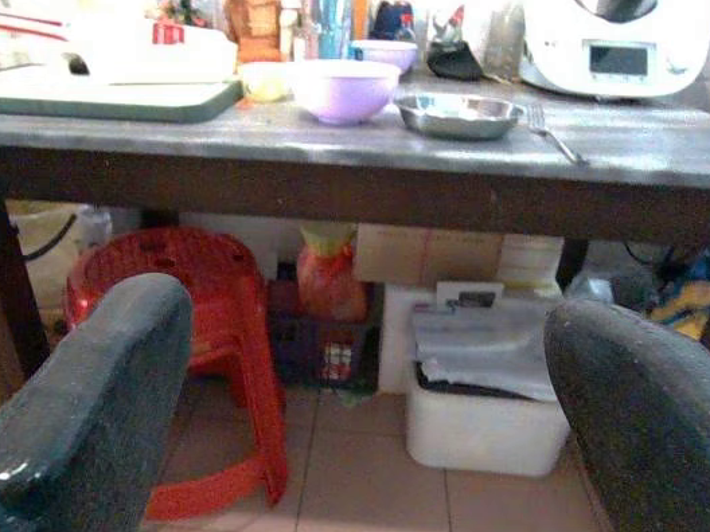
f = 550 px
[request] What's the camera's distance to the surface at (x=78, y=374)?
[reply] Roughly 6.5 cm.
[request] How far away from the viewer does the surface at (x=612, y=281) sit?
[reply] It's 124.9 cm away.
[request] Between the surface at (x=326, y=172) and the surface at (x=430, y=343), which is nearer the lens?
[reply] The surface at (x=326, y=172).
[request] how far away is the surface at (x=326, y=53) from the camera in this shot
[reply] Its depth is about 86.3 cm.
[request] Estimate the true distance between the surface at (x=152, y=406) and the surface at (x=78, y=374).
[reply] I'd say 1.7 cm.
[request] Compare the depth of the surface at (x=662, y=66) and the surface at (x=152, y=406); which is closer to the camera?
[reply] The surface at (x=152, y=406).
